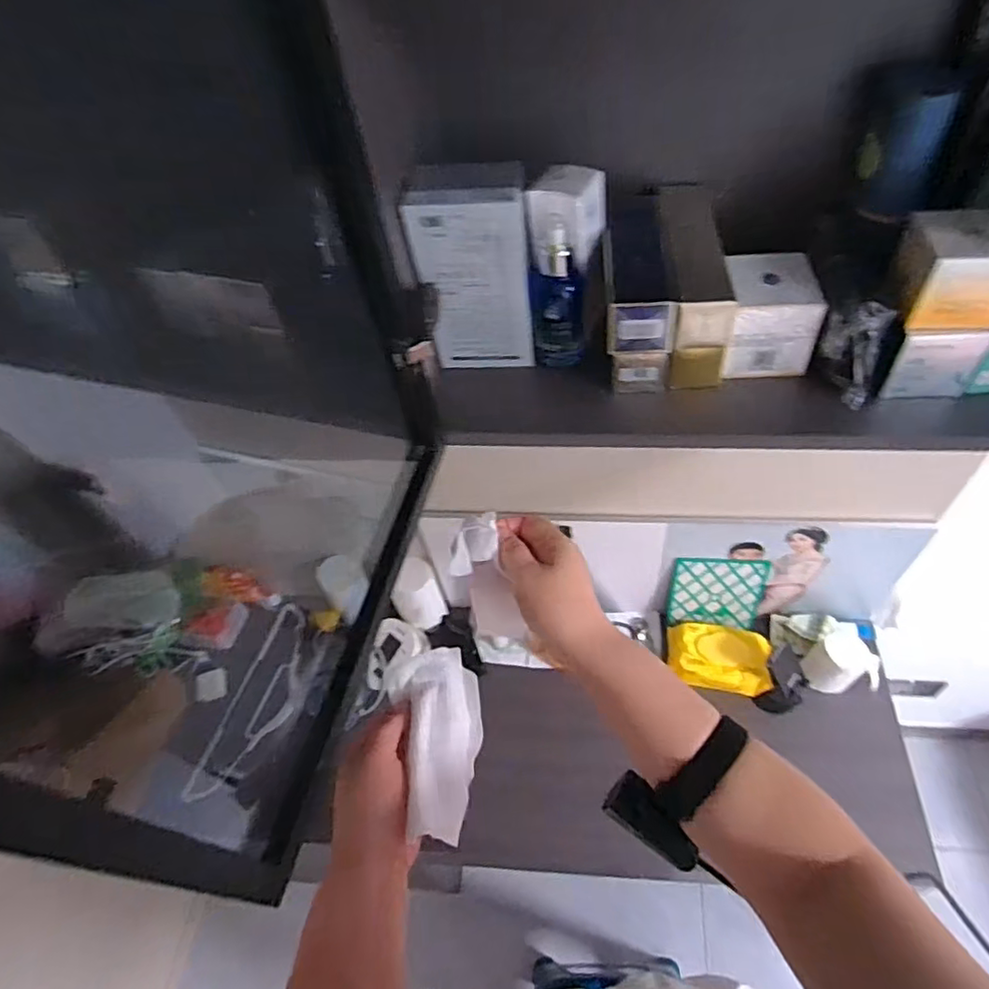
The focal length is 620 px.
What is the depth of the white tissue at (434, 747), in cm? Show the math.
Opposite edges: (428, 649), (455, 846)
Actual size ≈ 15.8 cm
Apparent size = √((455 - 428)² + (846 - 649)²) = 199 px
Depth = focal length · actual size / apparent size = 620 · 15.8 / 199 = 49.2 cm
